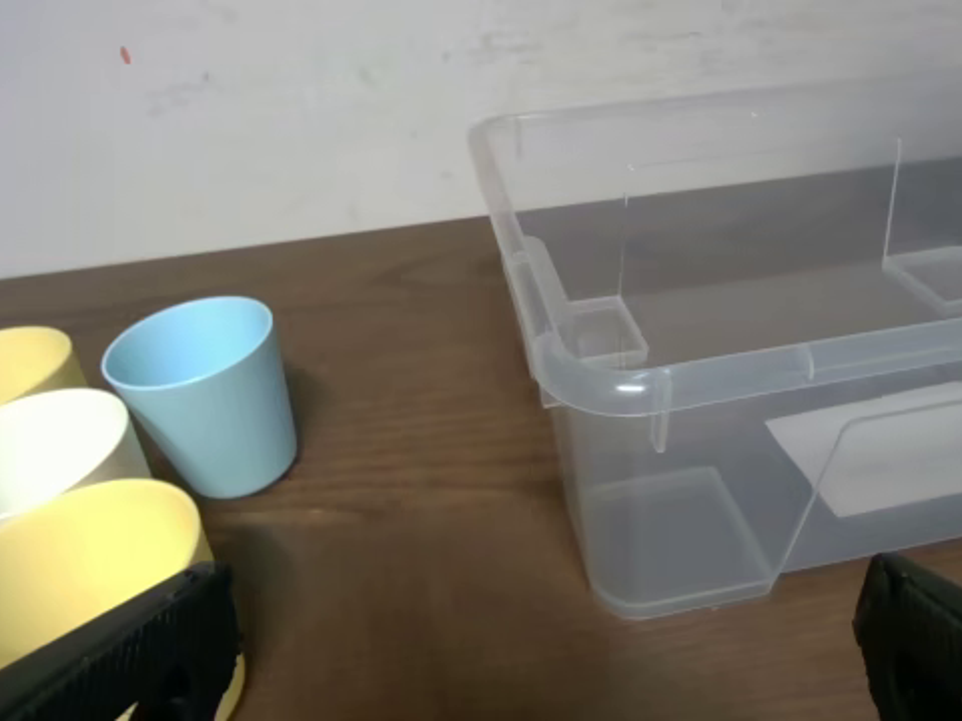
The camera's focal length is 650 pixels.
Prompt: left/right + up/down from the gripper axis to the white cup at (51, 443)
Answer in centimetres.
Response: 21 centimetres to the left / 8 centimetres down.

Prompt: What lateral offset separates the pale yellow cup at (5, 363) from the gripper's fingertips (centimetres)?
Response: 26 centimetres to the left.

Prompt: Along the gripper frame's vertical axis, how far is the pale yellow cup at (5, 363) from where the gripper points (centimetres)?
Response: 7 centimetres down.

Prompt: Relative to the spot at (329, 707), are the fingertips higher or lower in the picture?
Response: Higher.

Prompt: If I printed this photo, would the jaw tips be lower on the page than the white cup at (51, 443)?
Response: Yes.

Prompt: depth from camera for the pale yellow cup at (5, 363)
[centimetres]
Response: ~32 centimetres.

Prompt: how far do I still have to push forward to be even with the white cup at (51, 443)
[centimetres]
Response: ~17 centimetres.

